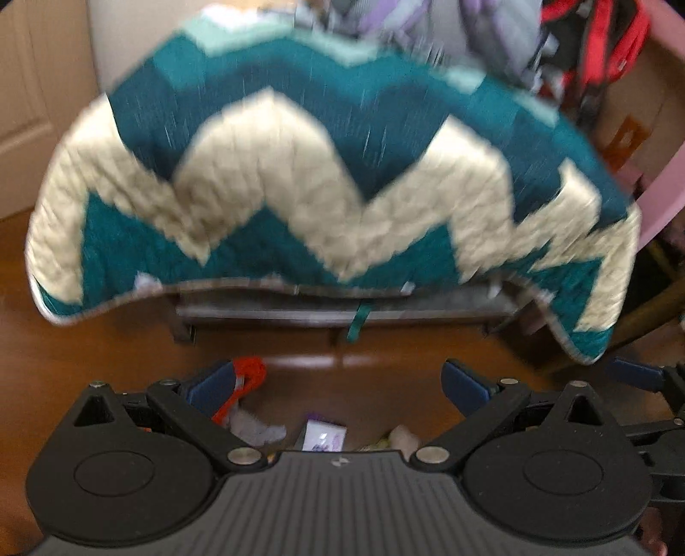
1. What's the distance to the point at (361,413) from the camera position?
45.4 cm
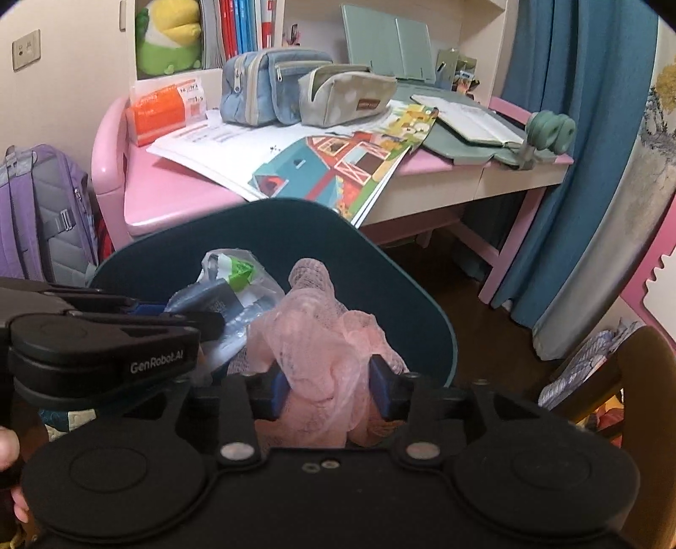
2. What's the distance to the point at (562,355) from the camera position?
91.3 cm
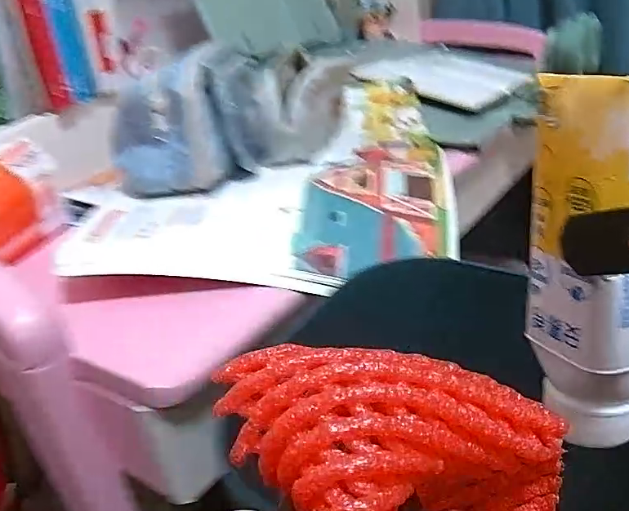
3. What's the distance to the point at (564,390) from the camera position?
19.7 cm
